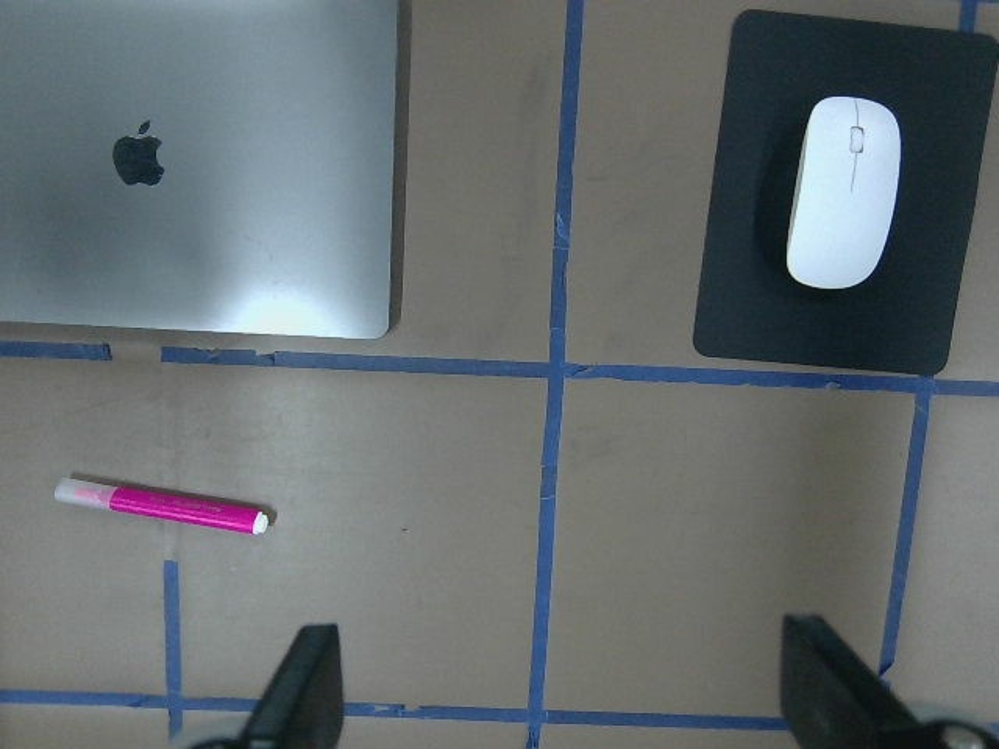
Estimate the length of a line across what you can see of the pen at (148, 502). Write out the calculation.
Real size ~ 13.9 cm
Endpoints: (57, 487), (268, 522)
Apparent size = sqrt((268 - 57)**2 + (522 - 487)**2) = 214 px
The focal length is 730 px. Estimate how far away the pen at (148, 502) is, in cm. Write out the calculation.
Depth = focal length * real size / apparent size = 730 * 13.9 / 214 = 47.4 cm
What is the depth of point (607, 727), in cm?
50.2
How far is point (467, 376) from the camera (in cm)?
46.2
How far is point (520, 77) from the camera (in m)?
0.43
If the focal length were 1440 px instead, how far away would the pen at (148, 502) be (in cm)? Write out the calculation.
Depth = focal length * real size / apparent size = 1440 * 13.9 / 214 = 93.5 cm
